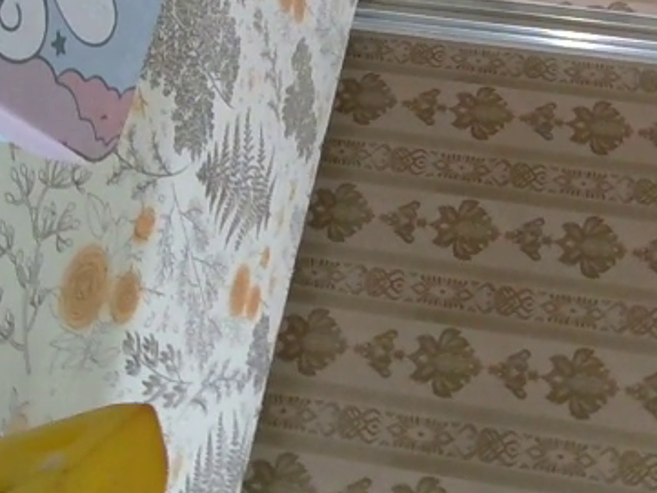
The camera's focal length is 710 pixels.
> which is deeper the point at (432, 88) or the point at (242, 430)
The point at (432, 88)
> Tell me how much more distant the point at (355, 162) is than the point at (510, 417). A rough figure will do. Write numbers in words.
One hundred seven millimetres
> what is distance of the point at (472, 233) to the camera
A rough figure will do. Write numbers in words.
Seven hundred forty-seven millimetres
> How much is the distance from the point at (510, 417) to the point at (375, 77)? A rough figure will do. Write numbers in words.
Four hundred seven millimetres
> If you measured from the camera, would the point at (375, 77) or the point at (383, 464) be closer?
The point at (383, 464)
